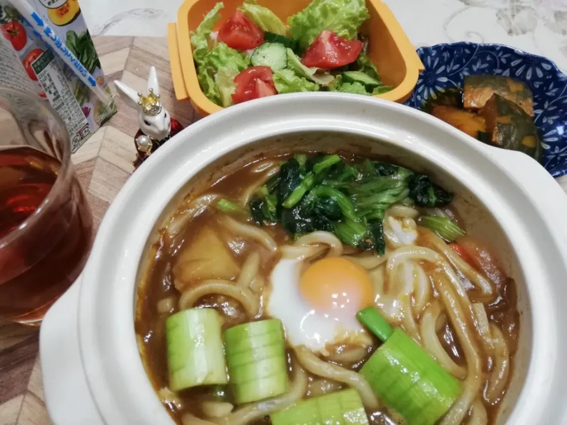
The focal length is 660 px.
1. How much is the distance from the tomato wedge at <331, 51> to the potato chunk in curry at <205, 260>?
194 millimetres
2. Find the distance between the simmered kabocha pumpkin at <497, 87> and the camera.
426 millimetres
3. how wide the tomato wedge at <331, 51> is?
25 millimetres
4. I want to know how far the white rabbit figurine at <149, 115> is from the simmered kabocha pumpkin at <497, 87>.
233 millimetres
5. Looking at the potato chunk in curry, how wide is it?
28 millimetres
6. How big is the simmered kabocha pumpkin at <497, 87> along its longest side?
45 millimetres
